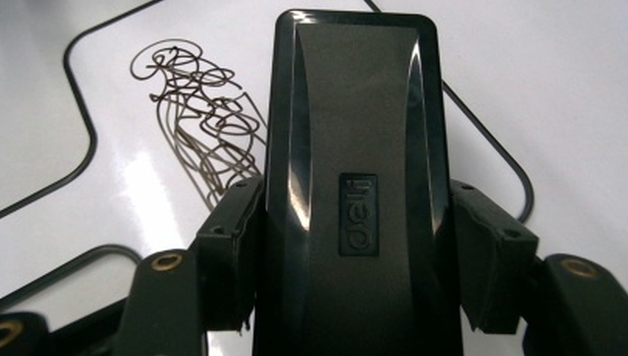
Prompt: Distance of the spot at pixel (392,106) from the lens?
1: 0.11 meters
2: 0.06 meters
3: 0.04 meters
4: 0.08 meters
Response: 4: 0.08 meters

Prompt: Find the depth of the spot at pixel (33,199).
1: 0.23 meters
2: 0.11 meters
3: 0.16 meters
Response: 3: 0.16 meters

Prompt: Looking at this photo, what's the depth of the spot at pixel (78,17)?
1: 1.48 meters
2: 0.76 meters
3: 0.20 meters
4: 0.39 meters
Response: 3: 0.20 meters

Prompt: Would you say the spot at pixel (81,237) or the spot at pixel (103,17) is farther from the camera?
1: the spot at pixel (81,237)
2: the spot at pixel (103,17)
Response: 2: the spot at pixel (103,17)

